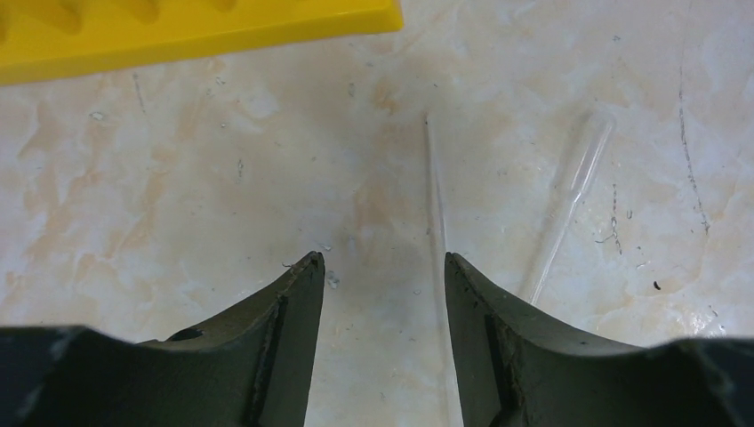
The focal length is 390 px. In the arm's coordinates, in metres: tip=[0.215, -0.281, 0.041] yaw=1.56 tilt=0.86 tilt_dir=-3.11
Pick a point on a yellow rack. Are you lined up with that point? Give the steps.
Yellow rack: at (67, 39)
Going straight down, the gripper lands at: (386, 255)
Error right in the image ~ -0.132 m
Error up in the image ~ 0.092 m
Image right, in the arm's axes = (cos(yaw), sin(yaw)) = (cos(1.56), sin(1.56)) = (0.011, 1.000)
Image up, in the arm's axes = (-sin(yaw), cos(yaw)) = (-1.000, 0.011)
Move = error right * image right + error up * image up = -0.132 * (0.011, 1.000) + 0.092 * (-1.000, 0.011) = (-0.093, -0.131) m
Target = tip + move = (0.215, -0.281) + (-0.093, -0.131) = (0.122, -0.412) m
Length of the move = sqrt((-0.093)**2 + (-0.131)**2) = 0.161 m
Lined up (within 0.02 m)? 0.161 >= 0.02, so no
